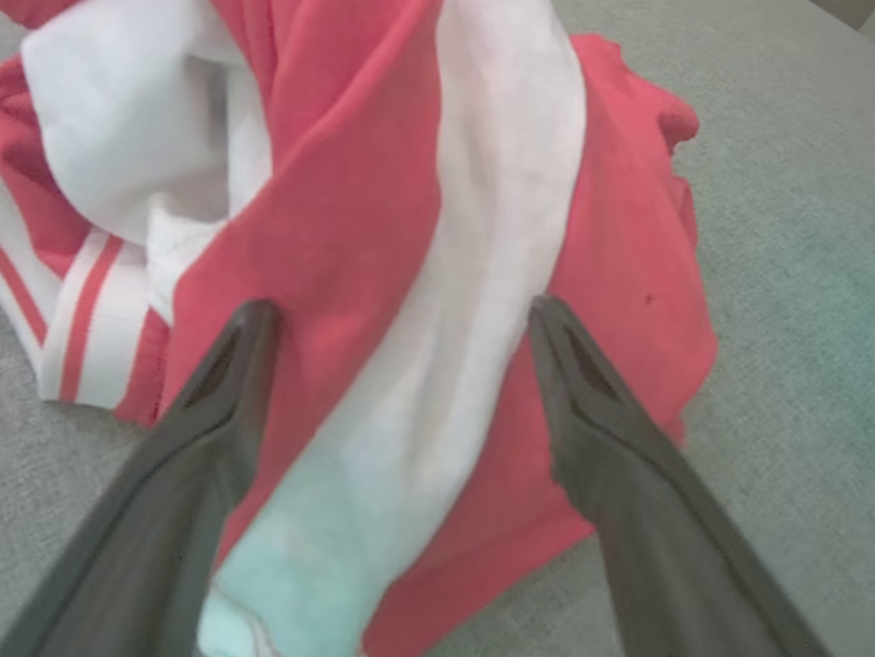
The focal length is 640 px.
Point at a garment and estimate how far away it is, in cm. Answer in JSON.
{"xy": [302, 121], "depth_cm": 10.0}
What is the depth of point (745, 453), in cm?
18.9
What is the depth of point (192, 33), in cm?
11.5
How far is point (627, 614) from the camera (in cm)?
7.0
